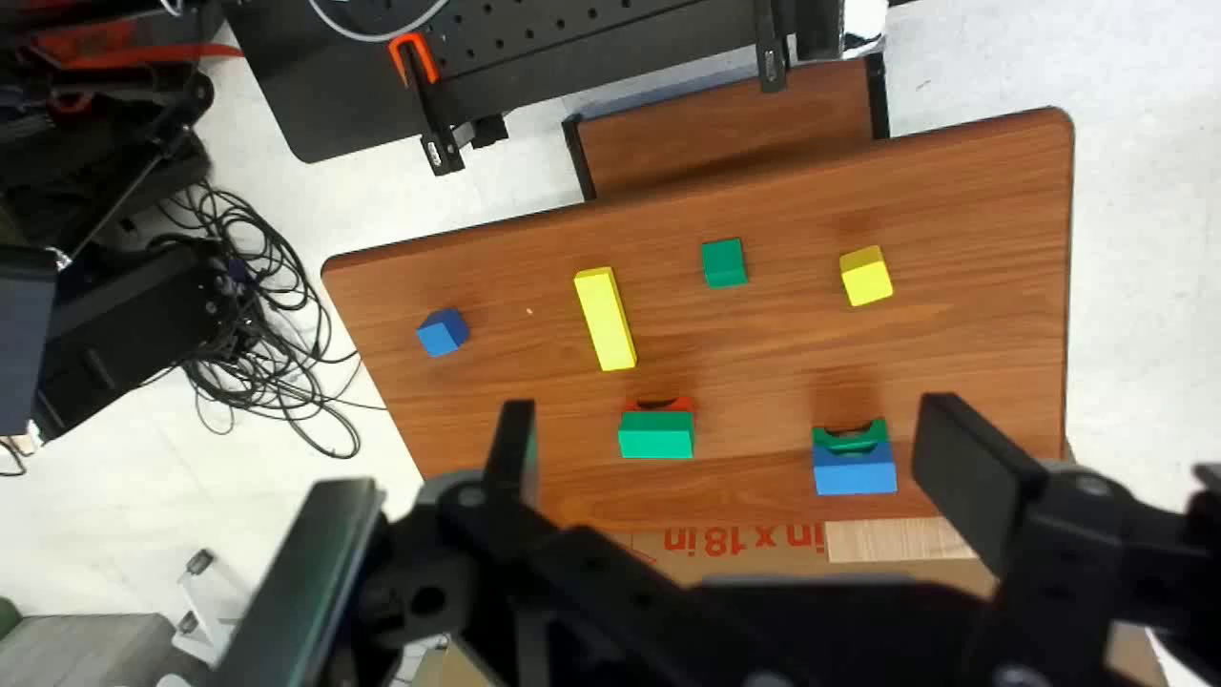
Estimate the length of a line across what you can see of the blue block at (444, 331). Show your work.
True span: about 4.2 cm
Endpoints: (422, 344), (464, 320)
Span in the image = sqrt((464 - 422)^2 + (344 - 320)^2) = 48 px
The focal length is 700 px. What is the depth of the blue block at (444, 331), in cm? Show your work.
Depth = focal length * true span / span in the image = 700 * 4.2 / 48 = 61.2 cm
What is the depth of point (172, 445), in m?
2.264
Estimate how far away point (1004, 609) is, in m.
0.080
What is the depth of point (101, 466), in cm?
240.7
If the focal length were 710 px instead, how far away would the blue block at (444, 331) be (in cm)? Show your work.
Depth = focal length * true span / span in the image = 710 * 4.2 / 48 = 62.1 cm
